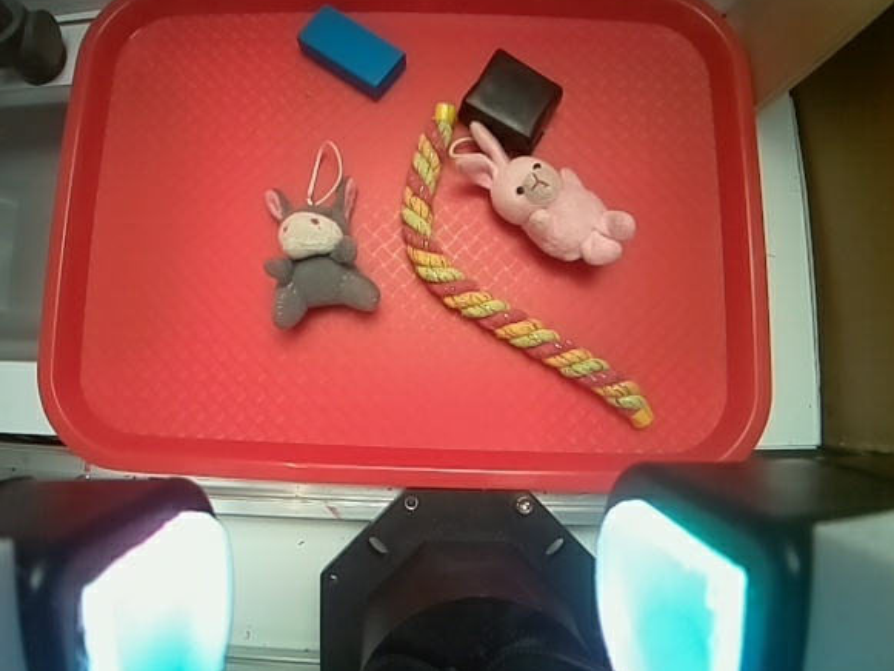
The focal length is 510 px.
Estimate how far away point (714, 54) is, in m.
0.293
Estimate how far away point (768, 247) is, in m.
0.289
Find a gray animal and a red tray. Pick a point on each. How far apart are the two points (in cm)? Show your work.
Gray animal: at (317, 256), depth ≈ 26.2 cm
Red tray: at (96, 183), depth ≈ 30.0 cm
Difference in the image plane ≈ 15.1 cm
Depth difference = 30.0 − 26.2 = 3.8 cm
Straight-line distance = √(difference in the image plane² + depth difference²) = √(15.1² + 3.8²) = 15.6 cm
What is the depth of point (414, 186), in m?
0.281
